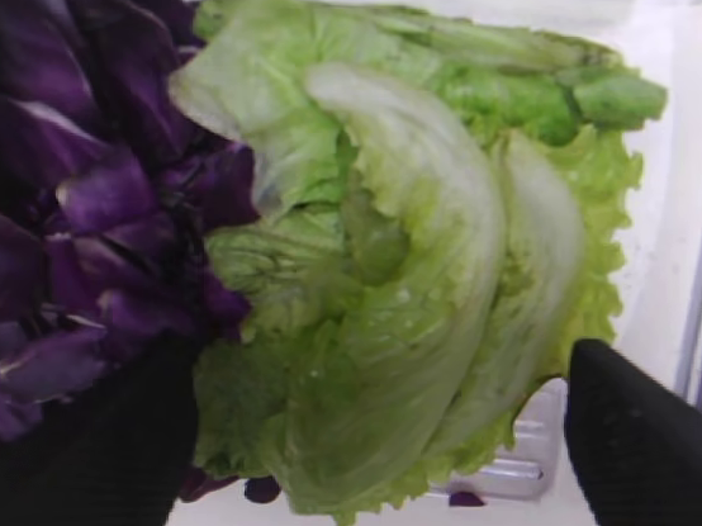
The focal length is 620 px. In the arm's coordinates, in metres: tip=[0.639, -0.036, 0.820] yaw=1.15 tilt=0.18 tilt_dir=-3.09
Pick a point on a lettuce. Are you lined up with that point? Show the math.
Lettuce: at (392, 298)
Where the gripper would land: (383, 372)
Error right in the image ≈ 0.001 m
Error up in the image ≈ 0.015 m
Image right, in the arm's axes = (cos(yaw), sin(yaw)) = (cos(1.15), sin(1.15)) = (0.408, 0.913)
Image up, in the arm's axes = (-sin(yaw), cos(yaw)) = (-0.913, 0.408)
Move = error right × image right + error up × image up = 0.001 × (0.408, 0.913) + 0.015 × (-0.913, 0.408) = (-0.013, 0.007) m
Target = tip + move = (0.639, -0.036) + (-0.013, 0.007) = (0.626, -0.029) m
Length of the move = √((-0.013)² + 0.007²) = 0.015 m
Lined up (within 0.02 m)? 0.015 < 0.02, so yes
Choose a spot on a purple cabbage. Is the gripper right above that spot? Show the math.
Purple cabbage: at (76, 184)
Where the gripper would land: (383, 372)
Error right in the image ≈ -0.065 m
Error up in the image ≈ 0.035 m
Image right, in the arm's axes = (cos(yaw), sin(yaw)) = (cos(1.15), sin(1.15)) = (0.408, 0.913)
Image up, in the arm's axes = (-sin(yaw), cos(yaw)) = (-0.913, 0.408)
Move = error right × image right + error up × image up = -0.065 × (0.408, 0.913) + 0.035 × (-0.913, 0.408) = (-0.058, -0.045) m
Target = tip + move = (0.639, -0.036) + (-0.058, -0.045) = (0.581, -0.081) m
Length of the move = √((-0.058)² + (-0.045)²) = 0.073 m
Lined up (within 0.02 m)? 0.073 ≥ 0.02, so no
